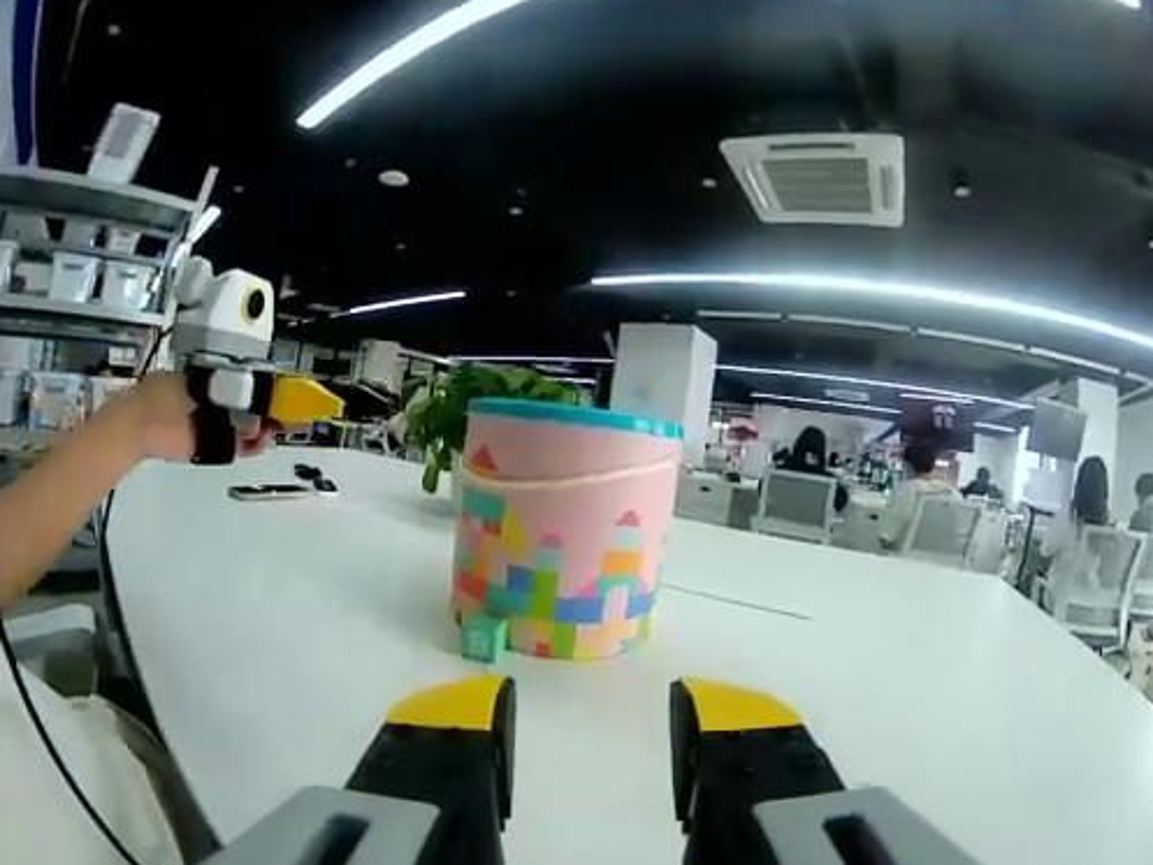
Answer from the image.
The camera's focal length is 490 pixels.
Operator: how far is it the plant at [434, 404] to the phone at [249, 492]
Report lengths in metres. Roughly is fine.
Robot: approx. 0.39 m
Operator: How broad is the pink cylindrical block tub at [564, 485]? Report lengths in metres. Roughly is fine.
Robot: approx. 0.17 m
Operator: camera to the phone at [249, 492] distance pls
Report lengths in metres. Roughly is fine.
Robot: approx. 0.75 m
